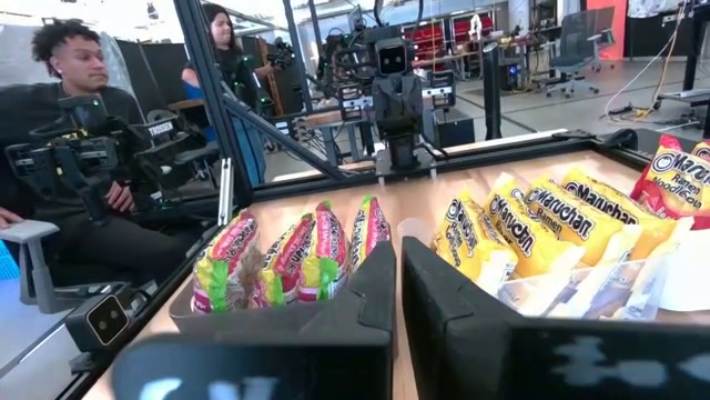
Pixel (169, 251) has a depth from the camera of 123.8 cm.
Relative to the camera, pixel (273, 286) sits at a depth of 28.0 cm.
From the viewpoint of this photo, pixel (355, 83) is 59.0 cm away.
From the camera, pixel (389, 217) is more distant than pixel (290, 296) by 30.3 cm.
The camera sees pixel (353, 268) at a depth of 27.8 cm.
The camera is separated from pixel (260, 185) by 84.0 cm.
